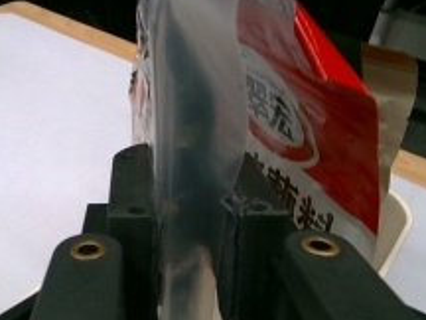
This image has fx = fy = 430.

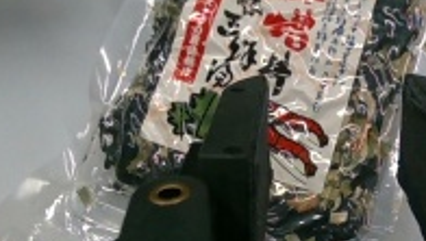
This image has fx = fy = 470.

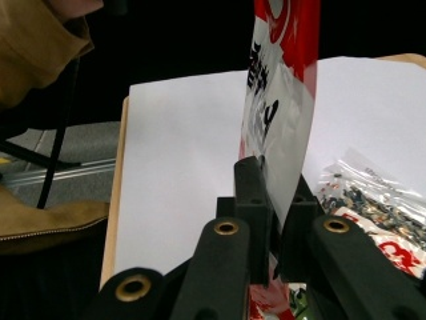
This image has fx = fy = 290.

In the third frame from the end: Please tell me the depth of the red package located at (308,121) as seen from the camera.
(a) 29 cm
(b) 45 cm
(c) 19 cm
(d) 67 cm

(c) 19 cm

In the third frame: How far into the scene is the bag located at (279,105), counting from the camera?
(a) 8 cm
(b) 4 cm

(a) 8 cm

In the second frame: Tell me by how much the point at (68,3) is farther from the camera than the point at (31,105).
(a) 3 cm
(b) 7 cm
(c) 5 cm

(b) 7 cm

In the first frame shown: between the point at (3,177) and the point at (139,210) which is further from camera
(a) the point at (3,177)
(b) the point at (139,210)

(a) the point at (3,177)

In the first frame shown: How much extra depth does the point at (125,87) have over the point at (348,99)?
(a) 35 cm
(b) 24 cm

(a) 35 cm

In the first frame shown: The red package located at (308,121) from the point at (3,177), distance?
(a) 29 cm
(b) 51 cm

(a) 29 cm

